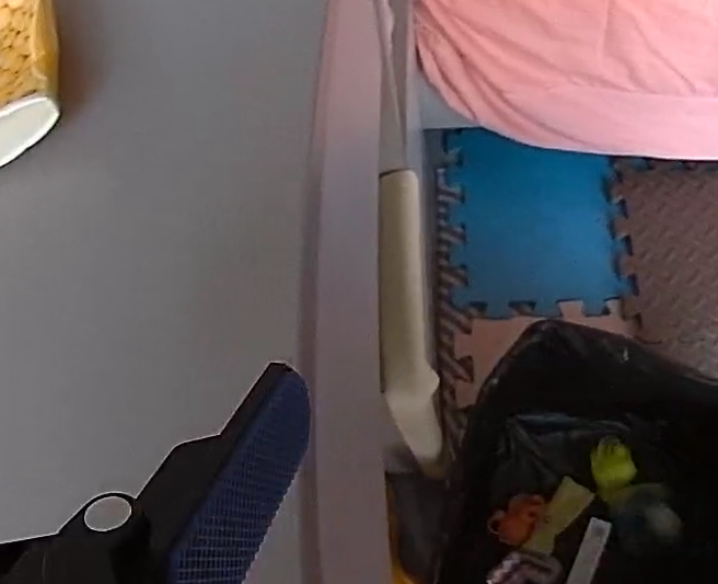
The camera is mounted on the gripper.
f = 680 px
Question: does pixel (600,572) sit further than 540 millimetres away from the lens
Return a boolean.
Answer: True

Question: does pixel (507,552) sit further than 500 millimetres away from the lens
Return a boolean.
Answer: True

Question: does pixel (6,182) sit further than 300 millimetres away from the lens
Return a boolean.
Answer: False

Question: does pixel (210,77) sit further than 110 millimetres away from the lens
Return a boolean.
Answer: True

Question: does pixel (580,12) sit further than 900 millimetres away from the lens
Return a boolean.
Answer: False

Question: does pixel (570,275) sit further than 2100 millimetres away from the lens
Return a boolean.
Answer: False

